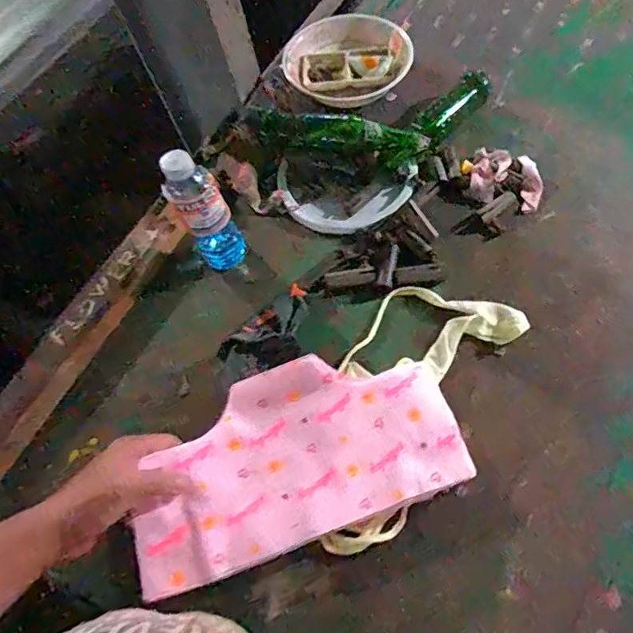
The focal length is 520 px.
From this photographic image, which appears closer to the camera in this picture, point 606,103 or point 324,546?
point 324,546

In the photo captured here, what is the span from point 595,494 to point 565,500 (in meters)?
0.03

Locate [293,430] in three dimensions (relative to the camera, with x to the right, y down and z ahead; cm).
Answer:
(-2.2, 11.8, 56.6)

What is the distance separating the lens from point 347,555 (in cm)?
53.7

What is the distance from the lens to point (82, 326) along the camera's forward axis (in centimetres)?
66.9

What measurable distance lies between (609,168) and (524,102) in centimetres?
16.1

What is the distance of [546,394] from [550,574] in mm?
174

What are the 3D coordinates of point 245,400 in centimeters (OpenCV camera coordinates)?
(-7.4, 8.8, 58.0)

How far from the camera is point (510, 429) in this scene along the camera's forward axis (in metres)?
0.56

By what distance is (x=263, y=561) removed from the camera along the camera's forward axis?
53.0cm

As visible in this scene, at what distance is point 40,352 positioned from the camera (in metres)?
0.66

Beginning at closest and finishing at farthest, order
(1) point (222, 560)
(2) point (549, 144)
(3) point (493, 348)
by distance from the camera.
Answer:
1. (1) point (222, 560)
2. (3) point (493, 348)
3. (2) point (549, 144)

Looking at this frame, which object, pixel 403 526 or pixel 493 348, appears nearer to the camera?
pixel 403 526

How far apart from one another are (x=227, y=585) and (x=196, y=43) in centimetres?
58.2

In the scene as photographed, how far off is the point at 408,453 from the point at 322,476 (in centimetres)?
8.9

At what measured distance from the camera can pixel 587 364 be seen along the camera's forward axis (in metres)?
0.57

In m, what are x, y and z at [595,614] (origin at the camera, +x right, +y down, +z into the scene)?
(0.256, 0.271, 0.481)

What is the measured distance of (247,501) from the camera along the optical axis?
0.54 m

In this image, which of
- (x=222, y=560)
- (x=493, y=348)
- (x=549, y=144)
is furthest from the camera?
(x=549, y=144)

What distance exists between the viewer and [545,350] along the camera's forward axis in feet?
1.92

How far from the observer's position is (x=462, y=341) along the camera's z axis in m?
0.60

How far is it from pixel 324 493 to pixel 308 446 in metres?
0.05
